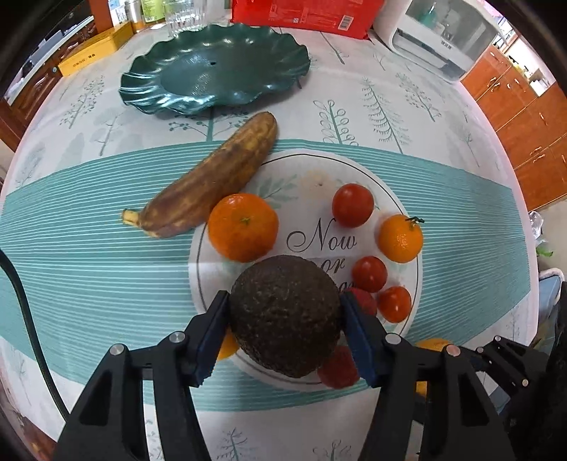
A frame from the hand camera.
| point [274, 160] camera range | 18.2 cm |
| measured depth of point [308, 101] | 20.8 cm |
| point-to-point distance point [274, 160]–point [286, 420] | 21.9 cm |
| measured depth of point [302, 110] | 20.3 cm |
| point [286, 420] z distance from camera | 13.0 cm |
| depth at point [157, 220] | 13.0 cm |
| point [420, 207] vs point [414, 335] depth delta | 3.4 cm |
